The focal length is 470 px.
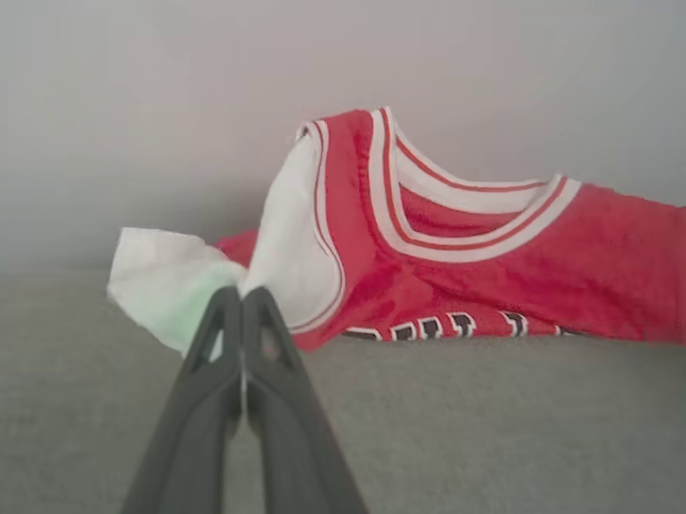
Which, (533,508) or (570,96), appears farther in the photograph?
(570,96)

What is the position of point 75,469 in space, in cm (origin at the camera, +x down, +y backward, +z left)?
(9.0, -18.1, 11.0)

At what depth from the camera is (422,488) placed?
8.58 inches

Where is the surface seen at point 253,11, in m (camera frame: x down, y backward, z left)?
(-0.148, -0.265, 0.053)

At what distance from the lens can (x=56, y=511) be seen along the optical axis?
0.558 feet

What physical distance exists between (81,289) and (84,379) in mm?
52

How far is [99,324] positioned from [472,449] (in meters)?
0.189

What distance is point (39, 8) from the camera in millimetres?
233

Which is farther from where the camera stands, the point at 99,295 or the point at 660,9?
the point at 660,9

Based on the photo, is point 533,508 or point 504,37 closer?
point 533,508

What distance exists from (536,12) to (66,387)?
1.124ft

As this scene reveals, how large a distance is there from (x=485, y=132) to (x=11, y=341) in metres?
0.361

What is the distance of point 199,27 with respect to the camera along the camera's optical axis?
266 millimetres

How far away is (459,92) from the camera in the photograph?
0.351 metres

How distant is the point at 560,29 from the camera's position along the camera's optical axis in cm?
31.8

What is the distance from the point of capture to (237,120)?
336 millimetres

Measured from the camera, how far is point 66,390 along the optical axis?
0.646 ft

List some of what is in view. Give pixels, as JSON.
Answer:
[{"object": "pale wall", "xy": [23, 82]}, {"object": "garment", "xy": [496, 273]}]
